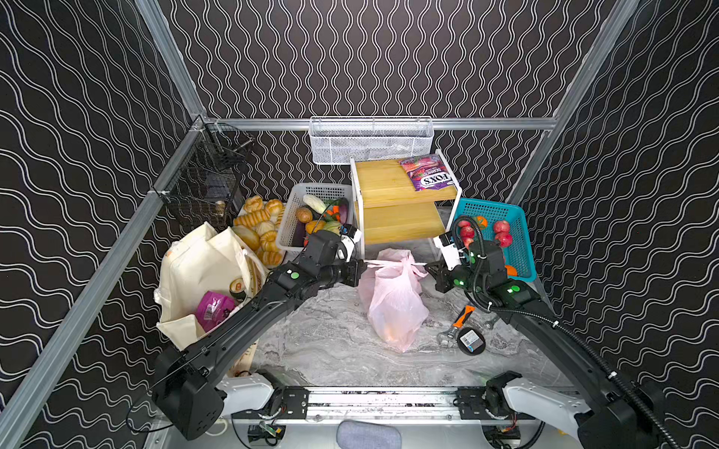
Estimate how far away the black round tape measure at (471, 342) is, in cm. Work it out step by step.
Actual span ≈ 8.0 cm
Endpoints: (471, 328), (471, 356)
Span in pixels = 356 - 328 = 28 px
Focal length ≈ 280 px
Depth = focal length × actual span / span in pixels = 280 × 8.0 / 28 = 80.0 cm
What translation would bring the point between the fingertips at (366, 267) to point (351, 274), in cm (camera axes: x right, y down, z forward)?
-3.8, 0.6, -9.8
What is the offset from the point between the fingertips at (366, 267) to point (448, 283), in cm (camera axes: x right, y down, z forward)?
20.4, 3.2, -6.6
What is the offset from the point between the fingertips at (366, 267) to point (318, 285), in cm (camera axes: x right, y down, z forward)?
-10.3, 1.6, -19.2
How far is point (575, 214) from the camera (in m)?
0.86
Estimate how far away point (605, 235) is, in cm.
75.4
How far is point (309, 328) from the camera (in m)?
0.90
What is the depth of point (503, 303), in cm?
55.3
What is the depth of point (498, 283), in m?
0.59
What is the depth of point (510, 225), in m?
1.11
